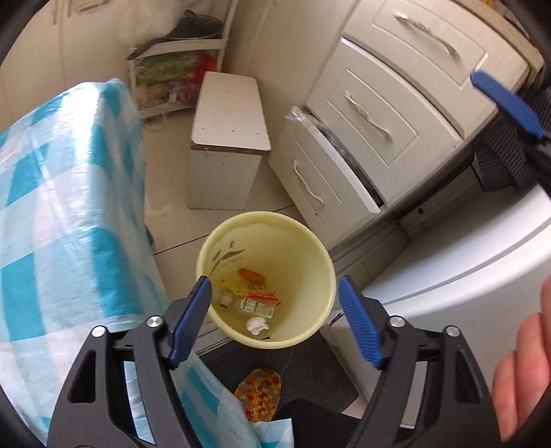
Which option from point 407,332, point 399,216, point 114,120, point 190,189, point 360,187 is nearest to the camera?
point 407,332

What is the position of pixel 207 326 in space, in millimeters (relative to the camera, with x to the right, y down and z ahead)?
(-163, 249, 458)

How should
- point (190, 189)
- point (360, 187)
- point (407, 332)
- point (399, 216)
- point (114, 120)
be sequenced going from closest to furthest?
point (407, 332) → point (114, 120) → point (360, 187) → point (190, 189) → point (399, 216)

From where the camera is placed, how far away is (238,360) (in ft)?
1.43

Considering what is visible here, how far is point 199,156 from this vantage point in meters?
0.41

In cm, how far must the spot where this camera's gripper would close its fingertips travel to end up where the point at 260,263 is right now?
36.0

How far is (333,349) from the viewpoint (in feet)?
1.69

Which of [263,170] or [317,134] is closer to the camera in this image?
[317,134]

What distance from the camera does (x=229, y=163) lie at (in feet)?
1.50

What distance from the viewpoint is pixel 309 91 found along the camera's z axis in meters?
0.45

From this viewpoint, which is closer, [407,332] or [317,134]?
[407,332]

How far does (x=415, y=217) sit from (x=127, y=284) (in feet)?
3.36

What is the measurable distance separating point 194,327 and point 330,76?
20.26 inches

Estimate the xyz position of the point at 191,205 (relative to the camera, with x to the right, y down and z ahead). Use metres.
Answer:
(-0.235, -0.052, 0.575)

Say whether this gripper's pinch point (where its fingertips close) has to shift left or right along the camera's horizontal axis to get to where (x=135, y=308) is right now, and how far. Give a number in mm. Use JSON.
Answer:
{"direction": "left", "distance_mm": 84}

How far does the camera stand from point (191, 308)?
0.272 ft

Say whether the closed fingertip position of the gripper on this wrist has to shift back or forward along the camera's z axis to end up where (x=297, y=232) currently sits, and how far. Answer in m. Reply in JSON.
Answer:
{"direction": "forward", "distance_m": 0.240}

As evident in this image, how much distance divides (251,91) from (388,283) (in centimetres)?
65.3

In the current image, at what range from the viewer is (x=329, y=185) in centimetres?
46.9

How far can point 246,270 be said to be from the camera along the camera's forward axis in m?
0.50

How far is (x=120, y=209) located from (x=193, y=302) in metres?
0.14

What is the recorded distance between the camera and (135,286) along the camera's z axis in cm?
12.1

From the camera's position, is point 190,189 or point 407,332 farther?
point 190,189

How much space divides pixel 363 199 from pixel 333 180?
8.7 cm

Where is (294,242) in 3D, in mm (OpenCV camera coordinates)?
(38, 33, 391)

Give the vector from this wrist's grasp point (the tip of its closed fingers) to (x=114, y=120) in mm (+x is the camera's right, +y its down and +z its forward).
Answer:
(-192, -160, 48)

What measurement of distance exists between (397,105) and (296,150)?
28.4cm
